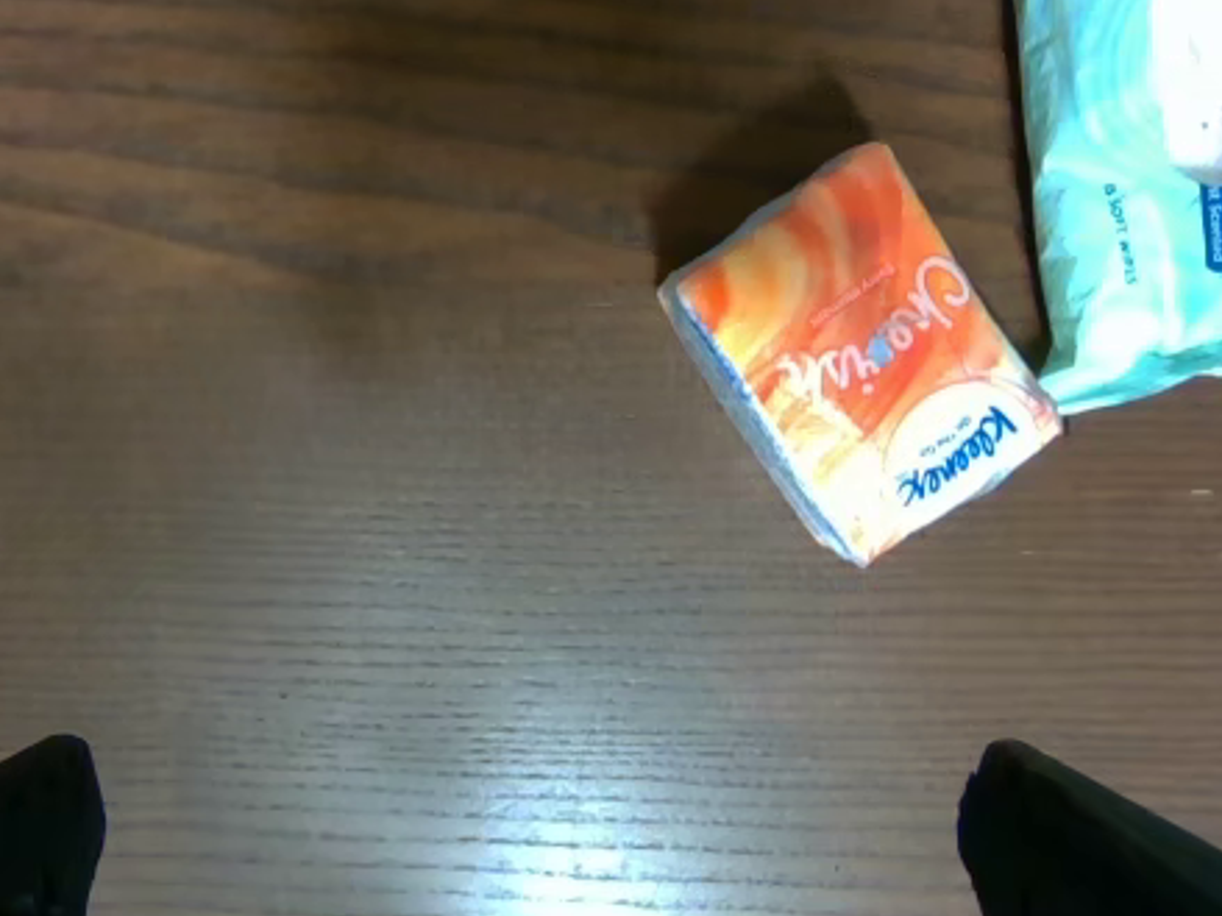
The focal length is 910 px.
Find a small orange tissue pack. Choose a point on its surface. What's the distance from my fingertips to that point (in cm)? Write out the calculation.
Where the fingertips would meet: pixel (522, 789), depth ≈ 9.5 cm
Small orange tissue pack: pixel (892, 410), depth ≈ 18.2 cm
Forward = object depth - fingertip depth = 18.2 - 9.5 = 8.7 cm
Right of the fingertips ≈ 7.3 cm
Down from the fingertips ≈ -4.6 cm
Straight-line distance = √(forward² + right² + down²) = √(8.7² + 7.3² + (-4.6)²) = 12.3 cm
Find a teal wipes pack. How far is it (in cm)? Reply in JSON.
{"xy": [1206, 277], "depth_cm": 18.0}
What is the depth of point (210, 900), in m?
0.226
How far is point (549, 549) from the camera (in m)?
0.216
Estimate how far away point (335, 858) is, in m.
0.226
